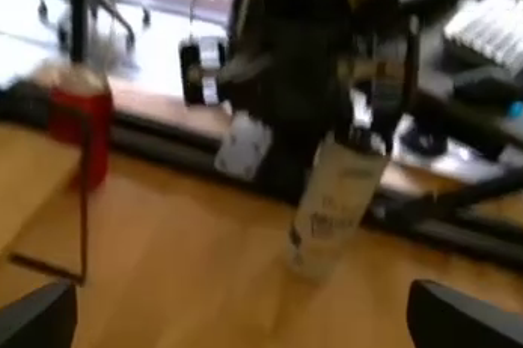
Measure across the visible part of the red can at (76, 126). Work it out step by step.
Real span ≈ 6.0 cm
Edges: (48, 124), (108, 129)
Span in the image = √((108 − 48)² + (129 − 124)²) = 60 px
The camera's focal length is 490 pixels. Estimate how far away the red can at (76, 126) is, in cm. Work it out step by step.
Distance from the camera = focal length × real span / span in the image = 490 × 6.0 / 60 = 49.0 cm
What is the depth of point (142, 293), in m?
0.453
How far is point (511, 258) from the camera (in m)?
0.560
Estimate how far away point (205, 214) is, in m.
0.548
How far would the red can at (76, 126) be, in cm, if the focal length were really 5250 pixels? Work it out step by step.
Distance from the camera = focal length × real span / span in the image = 5250 × 6.0 / 60 = 525.0 cm
